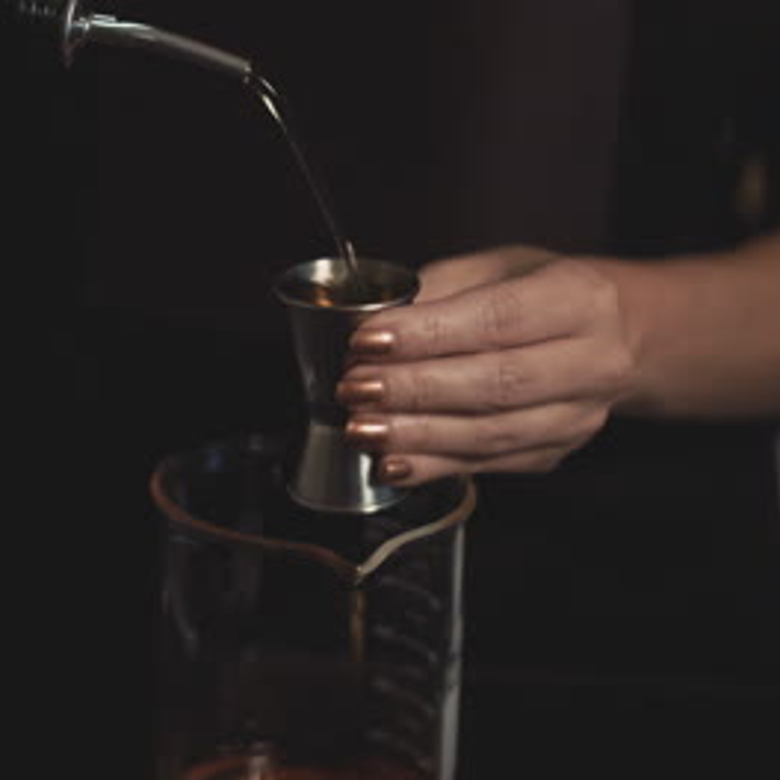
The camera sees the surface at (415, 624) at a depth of 78.3 cm.
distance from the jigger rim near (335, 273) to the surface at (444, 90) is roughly 29.5 cm
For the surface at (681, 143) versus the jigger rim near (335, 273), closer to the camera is the jigger rim near (335, 273).
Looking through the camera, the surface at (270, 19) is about 101.8 cm away.
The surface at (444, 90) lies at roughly 101.8 cm from the camera.
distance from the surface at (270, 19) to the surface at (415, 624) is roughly 32.7 cm
